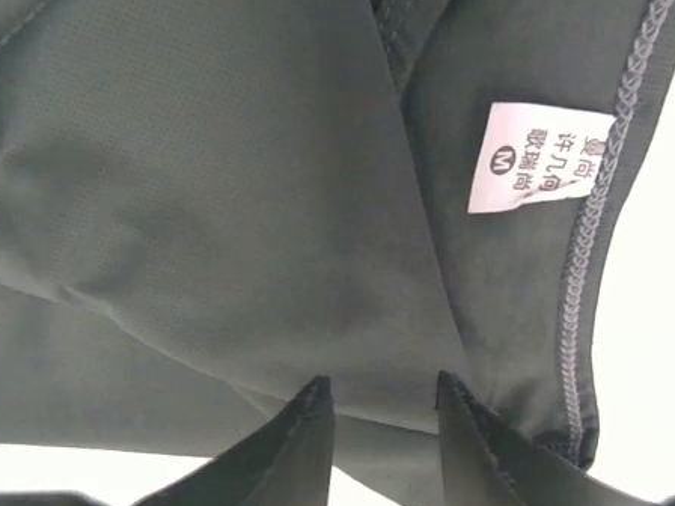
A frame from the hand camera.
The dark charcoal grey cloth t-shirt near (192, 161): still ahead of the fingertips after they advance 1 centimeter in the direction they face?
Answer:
Yes
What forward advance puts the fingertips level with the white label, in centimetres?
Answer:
2 centimeters
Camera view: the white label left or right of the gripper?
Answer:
Right
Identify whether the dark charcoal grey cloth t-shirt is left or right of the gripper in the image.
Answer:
Left
